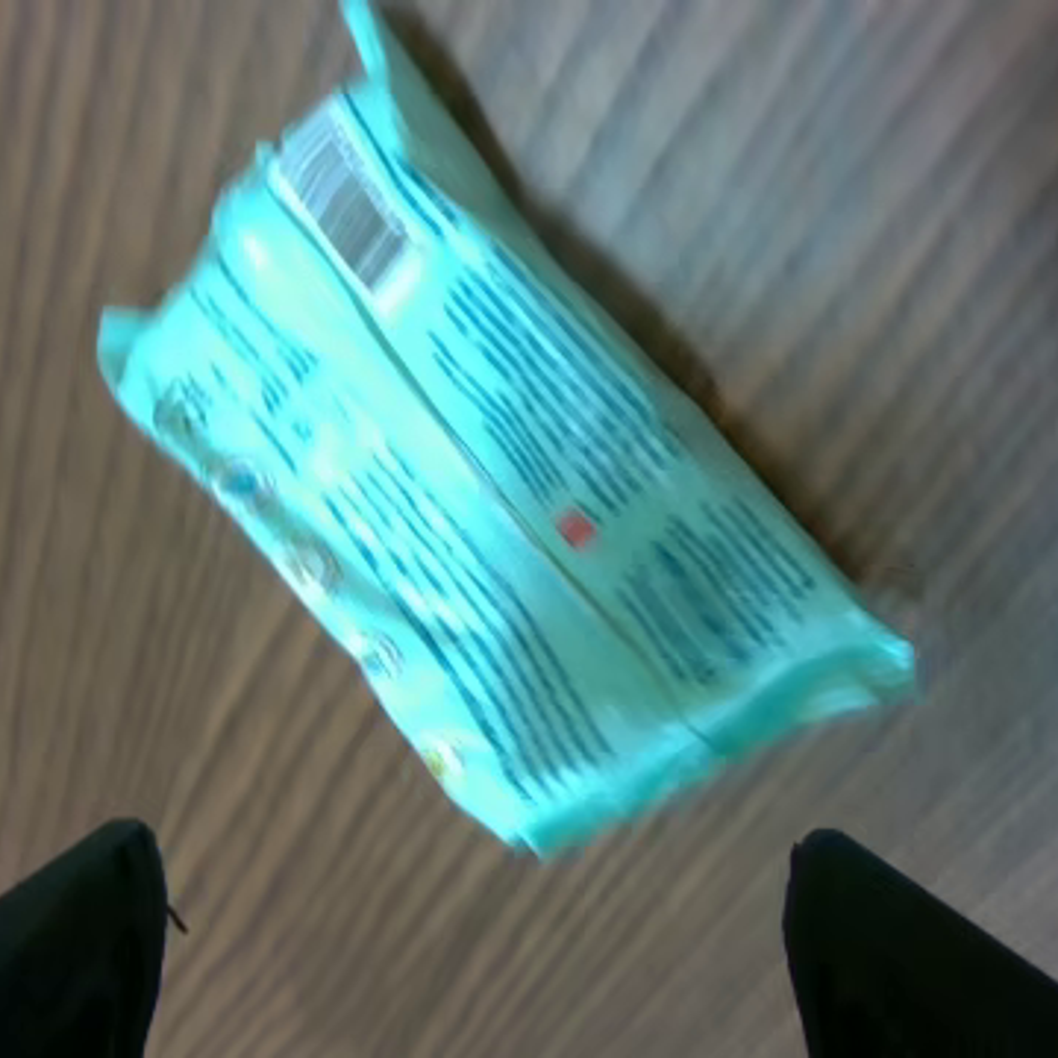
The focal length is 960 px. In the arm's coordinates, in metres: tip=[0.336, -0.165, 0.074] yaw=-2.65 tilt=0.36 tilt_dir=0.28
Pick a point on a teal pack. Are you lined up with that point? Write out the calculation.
Teal pack: pixel (598, 621)
Spot straight below the gripper: (604, 650)
Error right in the image ~ -0.001 m
Error up in the image ~ 0.004 m
Image right, in the arm's axes = (cos(yaw), sin(yaw)) = (cos(-2.65), sin(-2.65)) = (-0.882, -0.472)
Image up, in the arm's axes = (-sin(yaw), cos(yaw)) = (0.472, -0.882)
Move = error right * image right + error up * image up = -0.001 * (-0.882, -0.472) + 0.004 * (0.472, -0.882) = (0.003, -0.003) m
Target = tip + move = (0.336, -0.165) + (0.003, -0.003) = (0.339, -0.168) m
Length of the move = sqrt(0.003**2 + (-0.003)**2) = 0.004 m
Lined up (within 0.02 m)? 0.004 < 0.02, so yes
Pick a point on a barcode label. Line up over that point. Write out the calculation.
Barcode label: pixel (324, 171)
Spot straight below the gripper: (604, 650)
Error right in the image ~ -0.046 m
Error up in the image ~ 0.066 m
Image right, in the arm's axes = (cos(yaw), sin(yaw)) = (cos(-2.65), sin(-2.65)) = (-0.882, -0.472)
Image up, in the arm's axes = (-sin(yaw), cos(yaw)) = (0.472, -0.882)
Move = error right * image right + error up * image up = -0.046 * (-0.882, -0.472) + 0.066 * (0.472, -0.882) = (0.072, -0.037) m
Target = tip + move = (0.336, -0.165) + (0.072, -0.037) = (0.408, -0.202) m
Length of the move = sqrt(0.072**2 + (-0.037)**2) = 0.081 m
Lined up before the move (within 0.02 m)? 0.081 >= 0.02, so no
